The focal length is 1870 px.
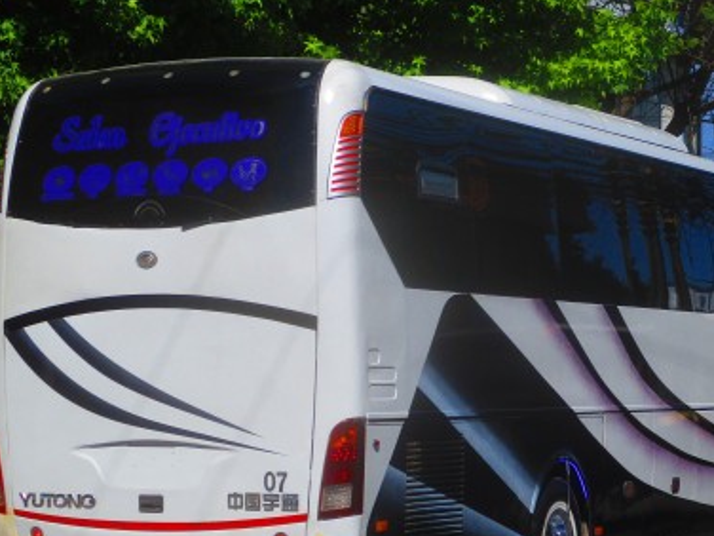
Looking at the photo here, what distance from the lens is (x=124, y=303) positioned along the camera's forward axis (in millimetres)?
11524

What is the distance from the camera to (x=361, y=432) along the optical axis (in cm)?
1094

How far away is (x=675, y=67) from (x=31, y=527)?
26153mm

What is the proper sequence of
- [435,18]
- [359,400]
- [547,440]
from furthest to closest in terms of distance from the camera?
[435,18], [547,440], [359,400]

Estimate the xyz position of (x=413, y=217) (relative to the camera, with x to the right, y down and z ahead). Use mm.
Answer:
(351, -315, 11682)

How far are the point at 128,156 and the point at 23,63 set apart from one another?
12.6ft

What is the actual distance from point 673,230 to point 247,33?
4.05 m

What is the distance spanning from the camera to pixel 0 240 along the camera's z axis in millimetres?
12034

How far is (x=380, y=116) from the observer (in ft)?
37.6

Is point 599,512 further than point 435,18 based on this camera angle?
No

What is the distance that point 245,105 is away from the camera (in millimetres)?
11445

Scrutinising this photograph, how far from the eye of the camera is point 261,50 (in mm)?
16509

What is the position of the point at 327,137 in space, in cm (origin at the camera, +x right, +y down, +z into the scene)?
(-17, -77, 1111)

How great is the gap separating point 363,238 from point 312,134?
698 mm

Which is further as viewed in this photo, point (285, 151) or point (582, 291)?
point (582, 291)

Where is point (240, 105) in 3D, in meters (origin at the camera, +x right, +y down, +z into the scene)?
(-0.71, -0.99, 11.46)

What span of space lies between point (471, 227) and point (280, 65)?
5.97 feet

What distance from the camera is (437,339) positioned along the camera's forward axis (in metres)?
11.9

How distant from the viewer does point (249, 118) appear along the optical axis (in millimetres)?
11395

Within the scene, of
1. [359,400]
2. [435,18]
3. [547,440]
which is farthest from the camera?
[435,18]

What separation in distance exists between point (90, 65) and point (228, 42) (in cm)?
143

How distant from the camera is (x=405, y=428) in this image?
11.4m
